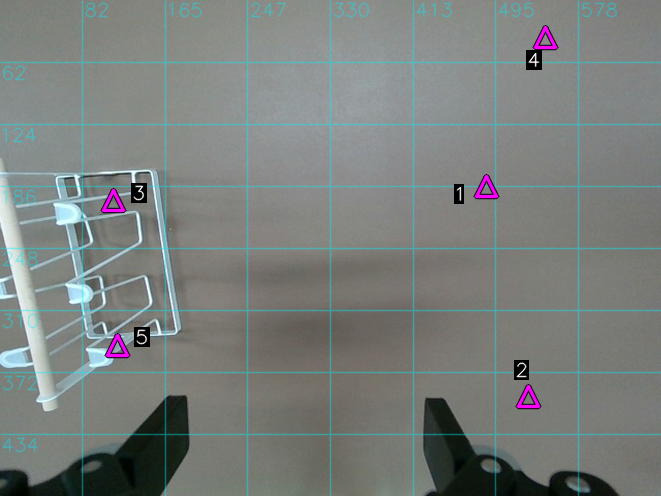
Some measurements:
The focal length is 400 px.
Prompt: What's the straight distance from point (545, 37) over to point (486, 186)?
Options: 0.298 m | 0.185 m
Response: 0.185 m

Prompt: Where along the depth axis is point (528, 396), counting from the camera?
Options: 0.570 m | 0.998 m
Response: 0.570 m

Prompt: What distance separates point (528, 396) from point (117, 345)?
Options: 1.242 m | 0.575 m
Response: 0.575 m

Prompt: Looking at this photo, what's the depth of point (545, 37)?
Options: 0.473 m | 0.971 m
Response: 0.473 m

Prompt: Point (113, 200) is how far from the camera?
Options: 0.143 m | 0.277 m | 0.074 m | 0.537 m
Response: 0.537 m

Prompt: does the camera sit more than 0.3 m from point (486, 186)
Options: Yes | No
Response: Yes

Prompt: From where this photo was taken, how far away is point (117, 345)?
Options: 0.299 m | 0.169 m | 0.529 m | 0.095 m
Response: 0.529 m

